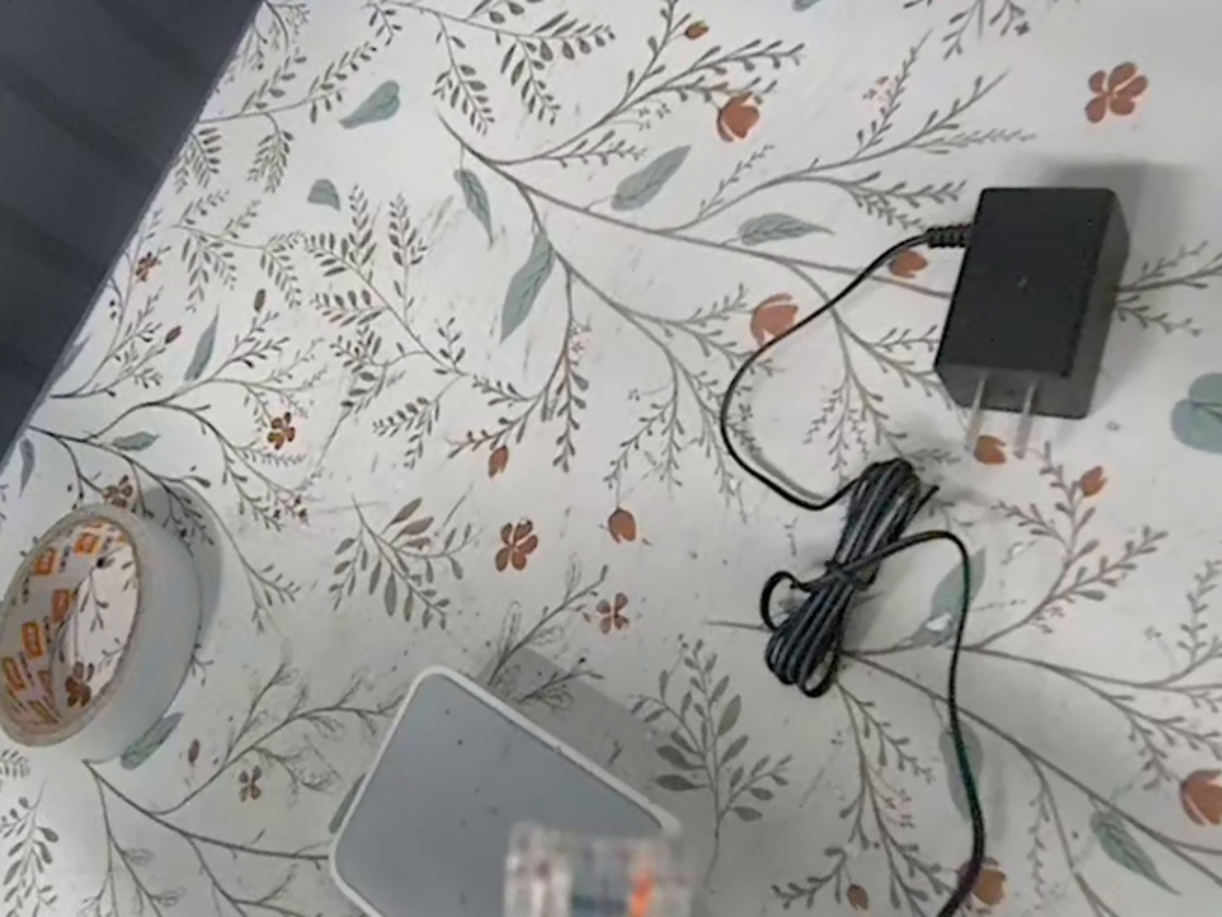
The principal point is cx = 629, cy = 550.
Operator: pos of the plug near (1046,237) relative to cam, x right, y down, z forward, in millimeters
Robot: 117, -73, 315
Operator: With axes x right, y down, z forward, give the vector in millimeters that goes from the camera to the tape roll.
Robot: -170, 50, 452
